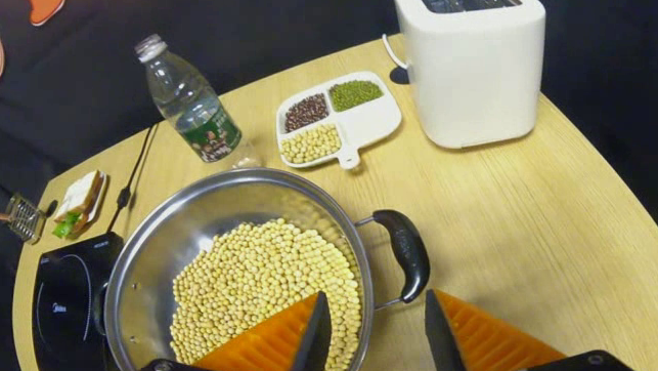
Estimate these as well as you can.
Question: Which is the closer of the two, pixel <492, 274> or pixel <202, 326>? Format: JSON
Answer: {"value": "pixel <492, 274>"}

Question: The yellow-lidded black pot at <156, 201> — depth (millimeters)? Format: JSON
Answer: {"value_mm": null}

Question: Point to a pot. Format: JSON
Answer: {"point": [237, 270]}

